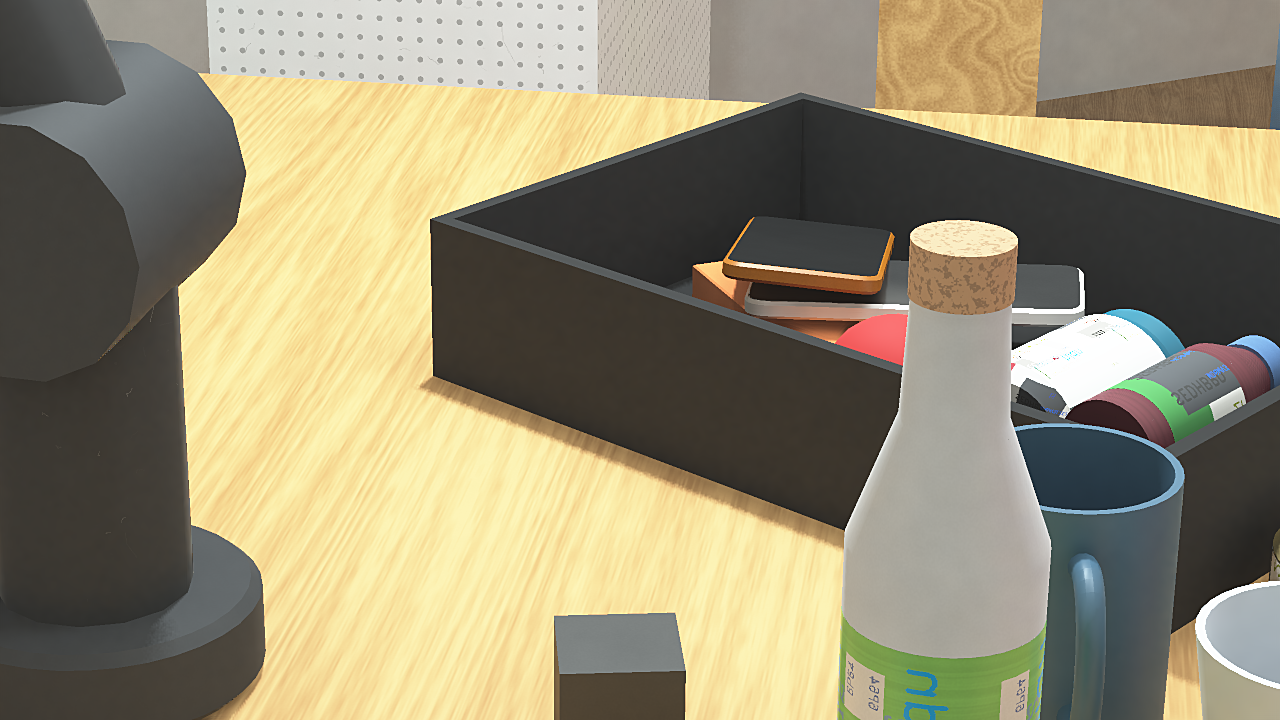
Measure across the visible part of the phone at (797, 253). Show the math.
Real size ≈ 7.0 cm
Edges: (732, 246), (887, 263)
Size in pixels = √((887 - 732)² + (263 - 246)²) = 156 px
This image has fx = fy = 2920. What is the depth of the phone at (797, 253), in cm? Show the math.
Distance = focal length × real size / size in pixels = 2920 × 7.0 / 156 = 131.0 cm
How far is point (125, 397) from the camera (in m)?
0.987
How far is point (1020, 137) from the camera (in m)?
1.644
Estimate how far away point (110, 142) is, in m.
0.944
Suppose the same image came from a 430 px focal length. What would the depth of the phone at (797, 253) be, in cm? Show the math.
Distance = focal length × real size / size in pixels = 430 × 7.0 / 156 = 19.3 cm
